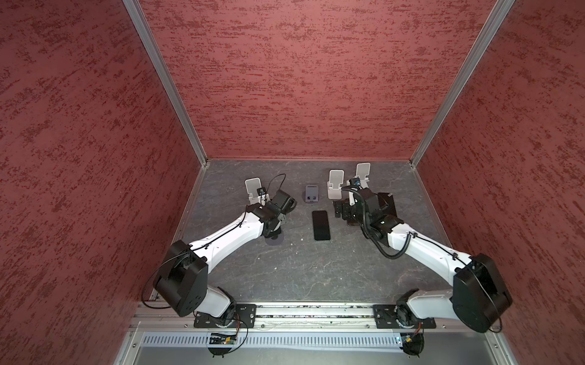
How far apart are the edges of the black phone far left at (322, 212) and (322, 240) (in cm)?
12.6
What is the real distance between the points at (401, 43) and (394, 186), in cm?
63.1
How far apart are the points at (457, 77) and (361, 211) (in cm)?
73.1
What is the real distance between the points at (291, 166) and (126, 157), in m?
0.714
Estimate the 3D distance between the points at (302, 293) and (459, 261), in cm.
53.4
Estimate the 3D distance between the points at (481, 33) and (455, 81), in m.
0.170
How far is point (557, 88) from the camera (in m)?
0.579
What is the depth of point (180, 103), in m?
0.983
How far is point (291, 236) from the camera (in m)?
0.948
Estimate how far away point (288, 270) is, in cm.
85.6
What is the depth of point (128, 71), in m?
0.709
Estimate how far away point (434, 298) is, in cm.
55.6
